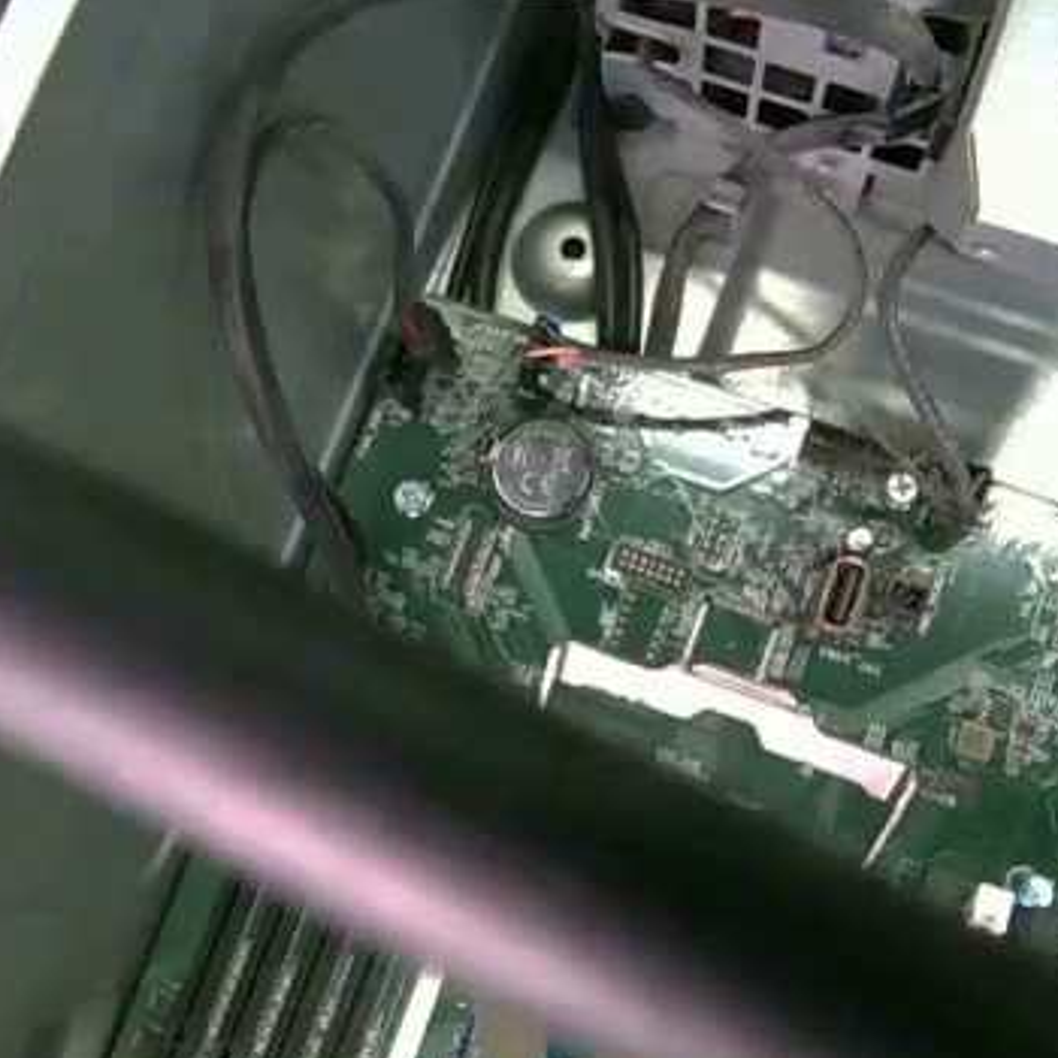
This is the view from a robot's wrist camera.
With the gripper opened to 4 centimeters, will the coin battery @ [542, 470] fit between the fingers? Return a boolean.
true
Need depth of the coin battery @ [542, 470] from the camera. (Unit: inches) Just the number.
9.7
